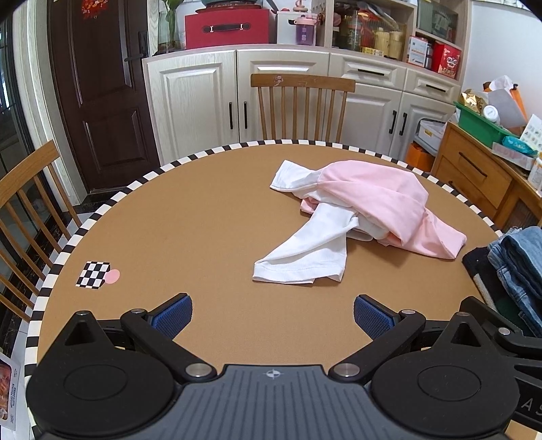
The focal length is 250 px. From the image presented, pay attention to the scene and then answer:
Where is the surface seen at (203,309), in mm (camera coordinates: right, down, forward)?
(-84, 90, 287)

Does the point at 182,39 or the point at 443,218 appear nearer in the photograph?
the point at 443,218

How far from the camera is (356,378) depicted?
2.20 inches

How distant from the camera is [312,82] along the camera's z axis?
0.947 m

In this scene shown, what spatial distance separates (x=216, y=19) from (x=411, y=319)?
4.125 feet

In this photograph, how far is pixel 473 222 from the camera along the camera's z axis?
42.3 cm

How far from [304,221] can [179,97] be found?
3.294 feet

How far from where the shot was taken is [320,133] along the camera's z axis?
1108 millimetres

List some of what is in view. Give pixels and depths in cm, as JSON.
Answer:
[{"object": "crumpled pink-and-white shirt", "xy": [369, 199], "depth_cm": 33.1}, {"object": "round table", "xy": [203, 216], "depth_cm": 41.1}]

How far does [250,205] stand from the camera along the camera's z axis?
17.10 inches

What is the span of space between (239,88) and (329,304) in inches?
42.04

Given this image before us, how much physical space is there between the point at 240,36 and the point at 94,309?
1159 millimetres

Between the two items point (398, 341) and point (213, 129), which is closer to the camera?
point (398, 341)

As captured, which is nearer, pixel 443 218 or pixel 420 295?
pixel 420 295

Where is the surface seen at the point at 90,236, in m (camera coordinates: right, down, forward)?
(-0.331, 0.005, 0.370)

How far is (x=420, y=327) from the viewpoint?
80mm

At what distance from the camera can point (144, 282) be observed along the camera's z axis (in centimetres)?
31.1

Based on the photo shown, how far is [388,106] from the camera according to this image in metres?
1.099
